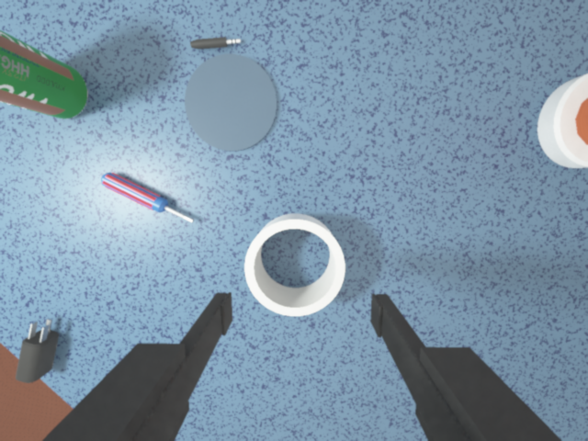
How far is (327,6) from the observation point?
0.837 ft

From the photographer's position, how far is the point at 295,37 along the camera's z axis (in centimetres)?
25.9

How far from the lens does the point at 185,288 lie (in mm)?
297

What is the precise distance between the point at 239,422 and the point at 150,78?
0.40 meters

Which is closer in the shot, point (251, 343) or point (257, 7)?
point (257, 7)

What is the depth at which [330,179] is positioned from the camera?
0.911ft

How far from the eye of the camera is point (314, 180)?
278 millimetres

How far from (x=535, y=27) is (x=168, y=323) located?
490 millimetres

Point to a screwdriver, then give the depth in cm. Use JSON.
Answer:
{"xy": [139, 194], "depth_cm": 26.7}

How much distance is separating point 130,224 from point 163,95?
0.14 m

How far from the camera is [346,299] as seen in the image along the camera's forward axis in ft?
0.97

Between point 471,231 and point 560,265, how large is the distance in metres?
0.11

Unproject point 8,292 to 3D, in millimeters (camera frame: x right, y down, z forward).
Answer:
(-327, 83, 301)

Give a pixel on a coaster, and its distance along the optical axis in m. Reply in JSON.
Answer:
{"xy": [231, 102], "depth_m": 0.265}

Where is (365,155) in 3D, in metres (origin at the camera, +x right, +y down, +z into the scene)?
(0.074, -0.068, 0.274)

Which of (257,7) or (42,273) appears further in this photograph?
(42,273)

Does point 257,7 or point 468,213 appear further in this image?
point 468,213

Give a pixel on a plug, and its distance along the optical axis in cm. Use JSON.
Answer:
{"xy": [212, 42], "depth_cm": 25.4}

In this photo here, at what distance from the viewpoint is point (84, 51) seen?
26.4 centimetres

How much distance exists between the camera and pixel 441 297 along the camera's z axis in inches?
11.56
